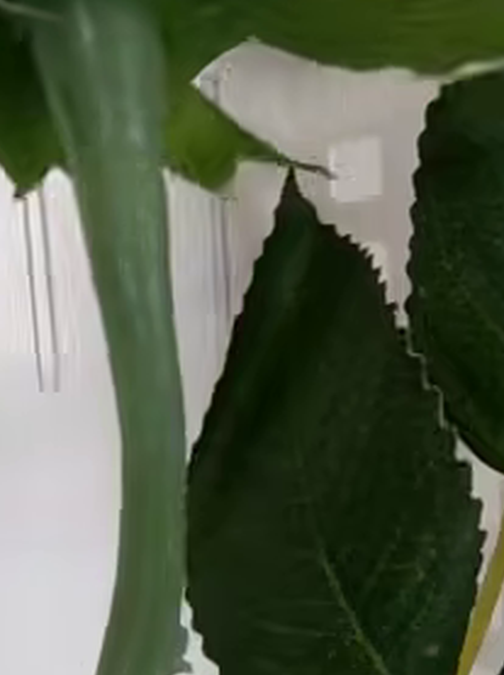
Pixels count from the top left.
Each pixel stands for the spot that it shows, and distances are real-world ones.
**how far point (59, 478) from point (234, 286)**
Straight line: 6.9 centimetres.

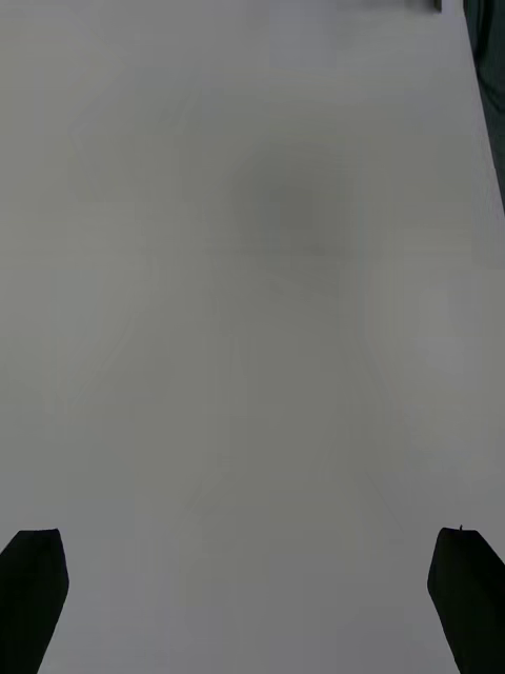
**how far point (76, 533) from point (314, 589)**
Straight line: 17.6 centimetres.

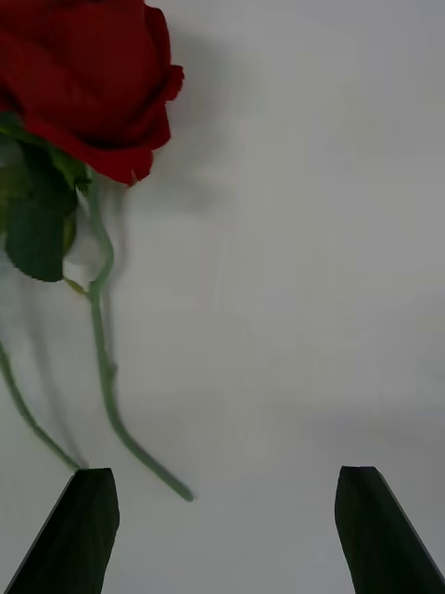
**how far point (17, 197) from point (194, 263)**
Straight line: 9.3 centimetres.

